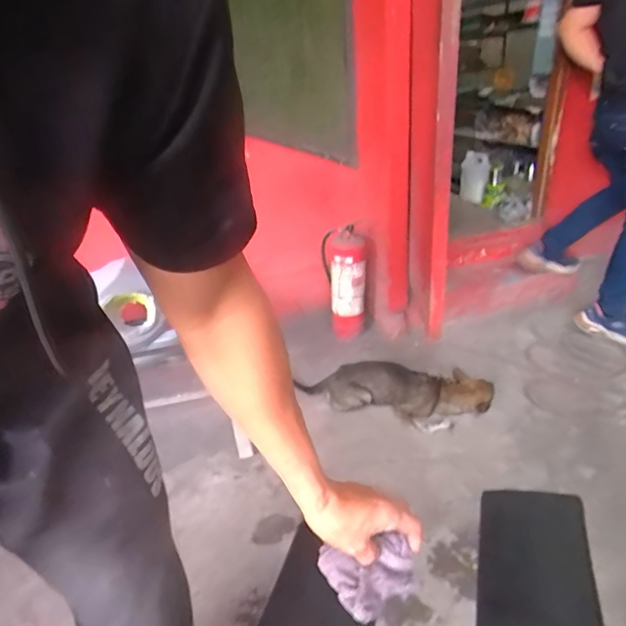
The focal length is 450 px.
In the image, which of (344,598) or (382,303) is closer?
(344,598)

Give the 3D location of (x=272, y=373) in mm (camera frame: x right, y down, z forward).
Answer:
(-38, 57, 427)

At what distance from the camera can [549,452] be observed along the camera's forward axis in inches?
51.37

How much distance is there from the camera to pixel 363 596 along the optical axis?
0.50 meters

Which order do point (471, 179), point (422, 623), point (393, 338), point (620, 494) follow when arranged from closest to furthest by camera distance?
point (422, 623), point (620, 494), point (393, 338), point (471, 179)

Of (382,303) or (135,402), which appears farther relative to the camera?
(382,303)

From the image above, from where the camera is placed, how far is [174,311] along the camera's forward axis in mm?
377

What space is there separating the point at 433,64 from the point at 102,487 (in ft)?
4.62

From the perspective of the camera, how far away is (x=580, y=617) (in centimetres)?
47.2

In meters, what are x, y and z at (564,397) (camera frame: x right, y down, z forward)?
(0.805, 0.270, 1.444)

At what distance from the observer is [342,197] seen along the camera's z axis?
186.0 cm

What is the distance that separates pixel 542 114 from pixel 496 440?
68.78 inches

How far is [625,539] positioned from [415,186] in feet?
3.92

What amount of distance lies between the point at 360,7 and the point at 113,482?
5.232ft

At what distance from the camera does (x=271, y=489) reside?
1.26 meters

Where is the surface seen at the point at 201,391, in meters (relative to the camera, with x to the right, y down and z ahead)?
(-0.348, 0.244, 1.401)

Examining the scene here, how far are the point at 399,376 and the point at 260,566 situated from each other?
0.69m

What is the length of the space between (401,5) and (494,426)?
131.4cm

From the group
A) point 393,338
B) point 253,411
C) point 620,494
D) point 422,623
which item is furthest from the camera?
point 393,338

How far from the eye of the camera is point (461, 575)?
102.3cm

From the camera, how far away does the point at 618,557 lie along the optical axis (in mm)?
1195

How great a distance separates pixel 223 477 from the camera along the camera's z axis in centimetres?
128.0

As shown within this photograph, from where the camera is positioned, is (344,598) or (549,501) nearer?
(344,598)
